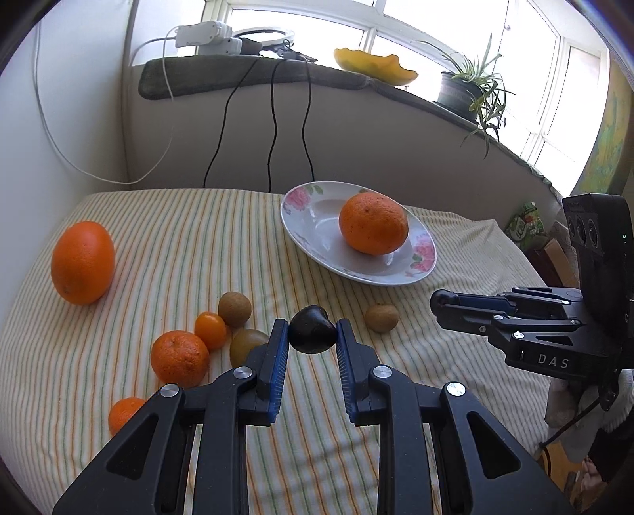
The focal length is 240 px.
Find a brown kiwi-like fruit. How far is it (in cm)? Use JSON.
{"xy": [234, 306], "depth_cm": 16.8}
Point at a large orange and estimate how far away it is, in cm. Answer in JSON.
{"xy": [373, 224], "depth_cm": 22.1}
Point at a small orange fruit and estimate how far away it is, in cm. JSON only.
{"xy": [210, 328], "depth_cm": 15.1}
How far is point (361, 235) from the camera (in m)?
0.23
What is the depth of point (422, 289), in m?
0.25
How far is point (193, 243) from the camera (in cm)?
22.8
